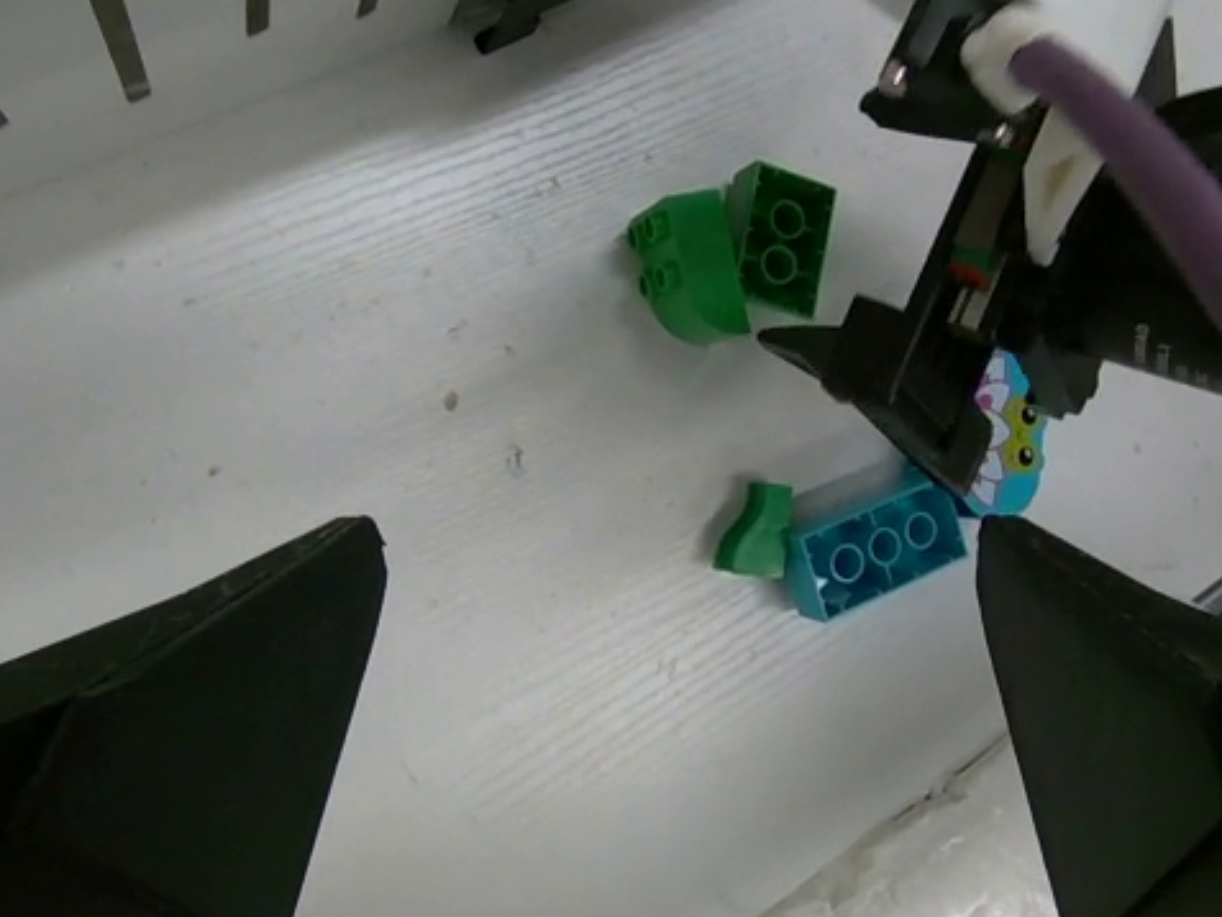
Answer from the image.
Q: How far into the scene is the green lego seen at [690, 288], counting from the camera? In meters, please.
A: That's 0.314 meters.
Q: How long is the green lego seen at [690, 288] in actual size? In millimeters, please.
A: It's about 48 millimeters long.
